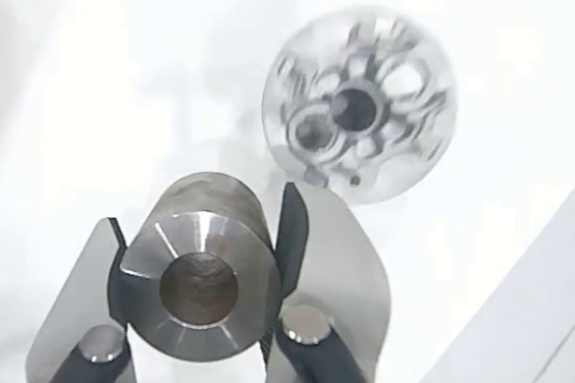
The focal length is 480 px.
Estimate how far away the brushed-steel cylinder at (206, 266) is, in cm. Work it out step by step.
Real size ≈ 3.5 cm
Edge pixels: (122, 285), (273, 252)
Apparent size = √((273 - 122)² + (285 - 252)²) = 155 px
Distance from the camera = focal length × real size / apparent size = 480 × 3.5 / 155 = 10.8 cm
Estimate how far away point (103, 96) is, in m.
0.204
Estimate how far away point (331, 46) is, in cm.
13.4
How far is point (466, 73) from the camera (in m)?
0.191
